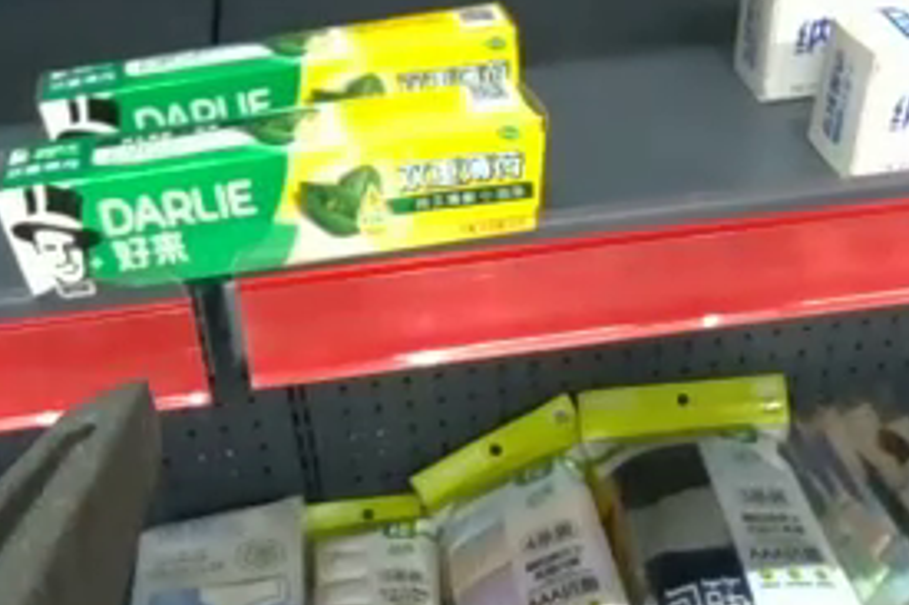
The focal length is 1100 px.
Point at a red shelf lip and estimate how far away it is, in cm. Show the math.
Pixel: (437, 309)
Endpoints: (892, 202), (904, 301)
Size in pixels = sqrt((904 - 892)**2 + (301 - 202)**2) = 100 px
Actual size ~ 3.8 cm
Distance from the camera = focal length * actual size / size in pixels = 1100 * 3.8 / 100 = 41.8 cm
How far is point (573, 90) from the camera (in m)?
0.488
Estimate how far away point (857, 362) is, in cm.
86.9
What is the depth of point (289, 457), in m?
0.833
